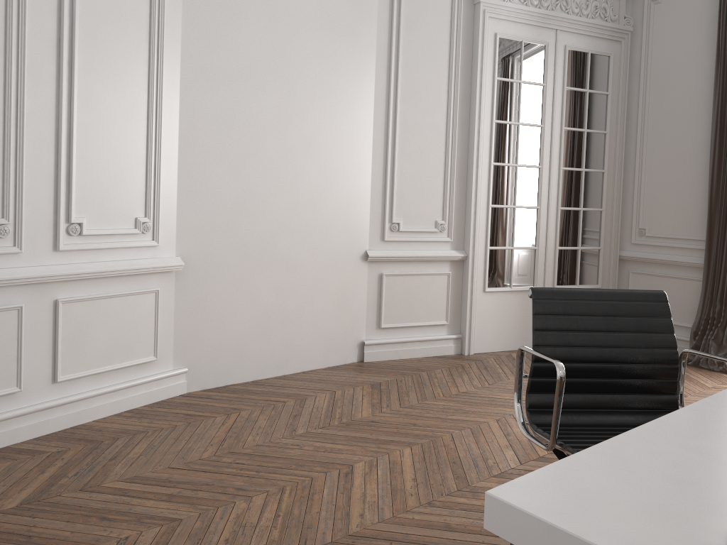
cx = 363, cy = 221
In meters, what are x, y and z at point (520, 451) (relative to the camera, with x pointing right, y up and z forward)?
(0.76, -1.11, 3.03)

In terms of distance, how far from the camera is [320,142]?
426 centimetres

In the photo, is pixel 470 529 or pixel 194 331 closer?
pixel 470 529

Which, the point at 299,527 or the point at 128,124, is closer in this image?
the point at 299,527

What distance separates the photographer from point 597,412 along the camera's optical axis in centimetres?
203

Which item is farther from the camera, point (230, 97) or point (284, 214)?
point (284, 214)

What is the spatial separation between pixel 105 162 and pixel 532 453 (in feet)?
8.47

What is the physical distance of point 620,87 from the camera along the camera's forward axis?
5432mm

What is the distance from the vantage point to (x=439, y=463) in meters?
2.86

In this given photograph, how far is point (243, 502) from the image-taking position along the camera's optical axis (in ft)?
7.98

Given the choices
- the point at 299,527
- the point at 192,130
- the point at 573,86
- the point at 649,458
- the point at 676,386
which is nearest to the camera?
the point at 649,458

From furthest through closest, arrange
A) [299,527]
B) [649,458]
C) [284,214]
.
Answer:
1. [284,214]
2. [299,527]
3. [649,458]

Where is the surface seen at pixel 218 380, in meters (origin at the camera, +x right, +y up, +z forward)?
(-0.89, -0.98, 3.86)

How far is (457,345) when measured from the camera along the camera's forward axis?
4.91 meters

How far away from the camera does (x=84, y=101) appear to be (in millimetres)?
3124

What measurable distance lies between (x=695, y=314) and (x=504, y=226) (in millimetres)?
1728

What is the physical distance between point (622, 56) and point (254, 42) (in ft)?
10.9

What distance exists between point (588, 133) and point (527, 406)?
3.82 metres

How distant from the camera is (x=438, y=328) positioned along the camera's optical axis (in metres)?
4.87

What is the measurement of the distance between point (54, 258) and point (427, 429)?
206 centimetres

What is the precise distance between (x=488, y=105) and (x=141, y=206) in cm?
276

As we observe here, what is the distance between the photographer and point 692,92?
16.8ft

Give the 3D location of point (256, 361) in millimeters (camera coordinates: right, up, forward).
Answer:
(-686, -899, 4028)
